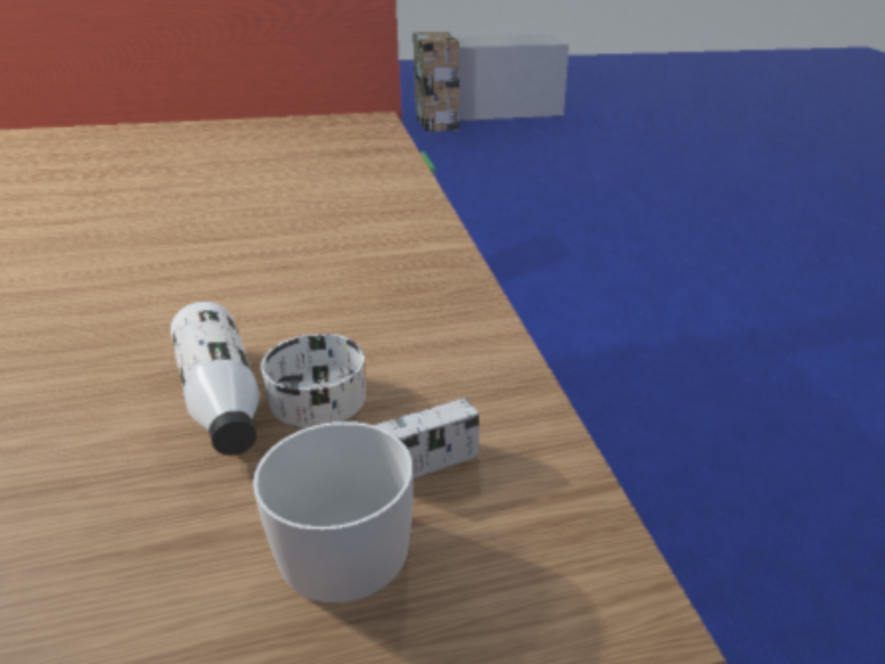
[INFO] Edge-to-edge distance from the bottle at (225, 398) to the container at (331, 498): 0.066 m
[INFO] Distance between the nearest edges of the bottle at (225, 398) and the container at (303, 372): 0.006 m
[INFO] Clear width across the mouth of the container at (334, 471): 0.086 m
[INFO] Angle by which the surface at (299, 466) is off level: 87°
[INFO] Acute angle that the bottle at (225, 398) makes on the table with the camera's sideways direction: 68°
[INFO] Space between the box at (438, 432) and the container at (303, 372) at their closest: 0.062 m
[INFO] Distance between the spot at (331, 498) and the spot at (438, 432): 0.083 m
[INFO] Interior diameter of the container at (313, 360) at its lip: 0.075 m
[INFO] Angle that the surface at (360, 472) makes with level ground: 85°
